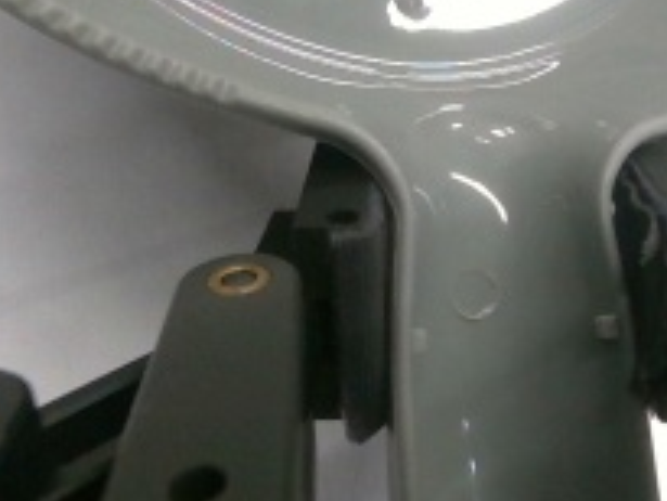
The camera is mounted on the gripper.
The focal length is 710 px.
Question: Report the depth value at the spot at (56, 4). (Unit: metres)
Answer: about 0.084 m

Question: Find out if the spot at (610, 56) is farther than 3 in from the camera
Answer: yes

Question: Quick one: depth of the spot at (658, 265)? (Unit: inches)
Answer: about 3.2 in

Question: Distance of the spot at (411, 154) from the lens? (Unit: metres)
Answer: about 0.099 m

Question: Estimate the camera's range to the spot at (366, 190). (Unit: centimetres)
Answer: about 9.0 cm

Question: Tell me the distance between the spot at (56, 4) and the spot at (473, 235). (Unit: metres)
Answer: about 0.057 m

